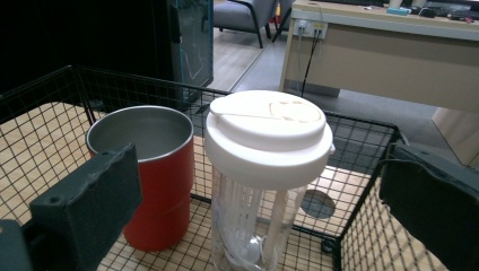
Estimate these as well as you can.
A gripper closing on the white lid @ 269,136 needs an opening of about 7.8 centimeters.
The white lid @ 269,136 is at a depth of 14.0 centimeters.
